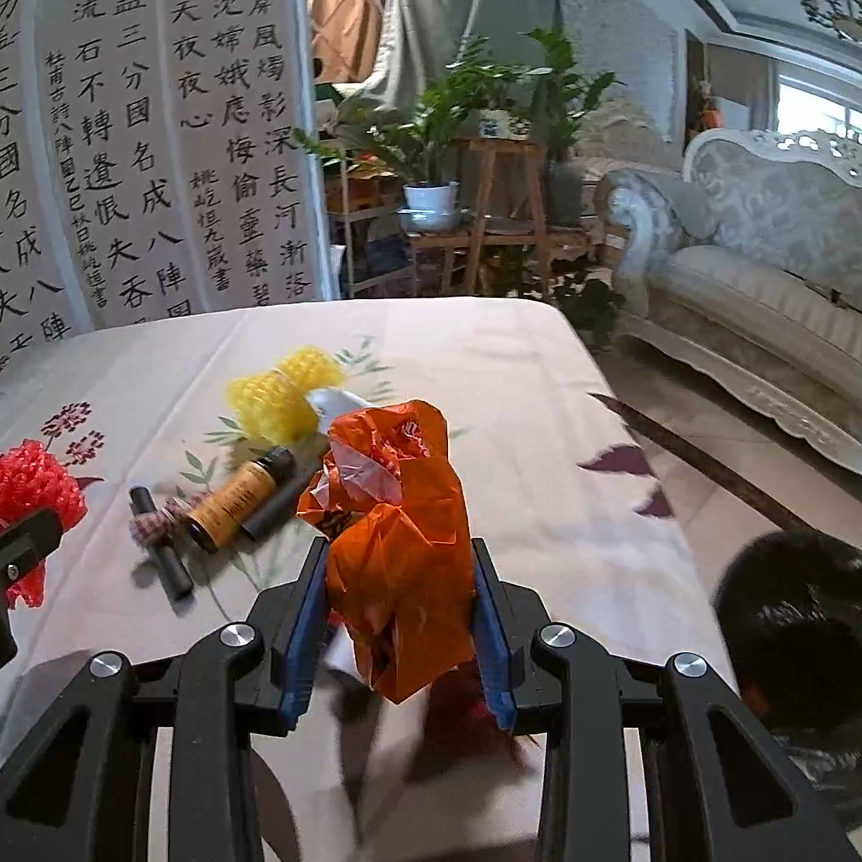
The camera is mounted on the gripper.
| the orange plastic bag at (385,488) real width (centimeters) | 3 |
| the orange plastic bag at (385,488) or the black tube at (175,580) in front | orange plastic bag |
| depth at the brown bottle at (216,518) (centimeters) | 21 |
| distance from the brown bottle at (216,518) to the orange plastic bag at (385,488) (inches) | 5 |
